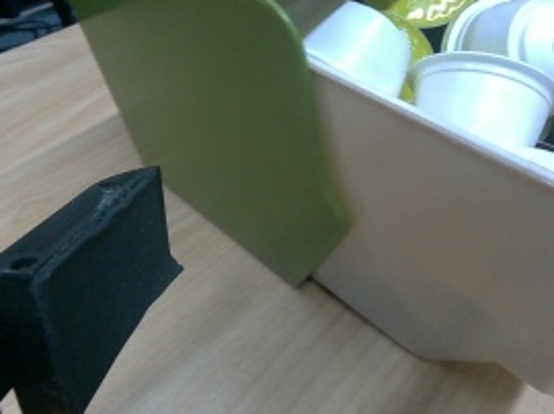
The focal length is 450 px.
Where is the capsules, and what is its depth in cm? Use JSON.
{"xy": [483, 95], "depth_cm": 14.1}
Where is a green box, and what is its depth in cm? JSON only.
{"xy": [204, 101], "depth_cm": 14.7}
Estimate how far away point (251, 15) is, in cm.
10.5
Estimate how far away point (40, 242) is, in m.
0.064
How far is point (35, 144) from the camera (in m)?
0.271
